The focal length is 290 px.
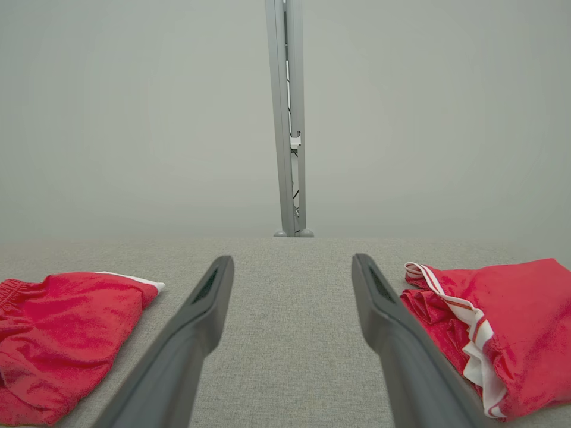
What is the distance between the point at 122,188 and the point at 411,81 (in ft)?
2.497

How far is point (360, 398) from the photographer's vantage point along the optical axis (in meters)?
0.224

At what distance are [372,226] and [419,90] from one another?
1.109 feet

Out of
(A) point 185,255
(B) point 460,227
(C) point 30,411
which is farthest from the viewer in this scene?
(B) point 460,227

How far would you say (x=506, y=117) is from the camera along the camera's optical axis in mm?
611

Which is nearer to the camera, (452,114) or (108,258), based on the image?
(108,258)

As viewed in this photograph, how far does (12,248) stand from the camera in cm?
53.8

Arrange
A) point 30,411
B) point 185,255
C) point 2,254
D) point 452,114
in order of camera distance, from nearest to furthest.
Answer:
point 30,411, point 185,255, point 2,254, point 452,114

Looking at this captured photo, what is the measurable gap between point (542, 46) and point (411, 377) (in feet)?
2.549

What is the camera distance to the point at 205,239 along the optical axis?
50.1 centimetres

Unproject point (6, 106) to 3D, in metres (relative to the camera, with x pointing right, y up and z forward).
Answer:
(-0.712, 0.274, 0.718)

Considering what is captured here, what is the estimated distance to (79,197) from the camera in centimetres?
80.7

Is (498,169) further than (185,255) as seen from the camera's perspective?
Yes

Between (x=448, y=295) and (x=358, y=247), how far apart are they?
0.167 meters

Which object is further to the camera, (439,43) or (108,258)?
(439,43)

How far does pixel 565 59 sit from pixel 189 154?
0.839 metres

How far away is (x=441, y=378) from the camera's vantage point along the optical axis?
6.0cm

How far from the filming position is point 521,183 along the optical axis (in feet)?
2.172

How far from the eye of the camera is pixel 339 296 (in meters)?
0.336

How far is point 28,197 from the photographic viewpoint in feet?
2.678

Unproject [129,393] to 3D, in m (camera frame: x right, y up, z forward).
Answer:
(-0.031, -0.035, 0.056)

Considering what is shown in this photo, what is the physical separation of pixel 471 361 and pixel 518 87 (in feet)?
2.033

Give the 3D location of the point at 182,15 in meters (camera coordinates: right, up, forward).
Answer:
(-0.219, 0.423, 0.613)
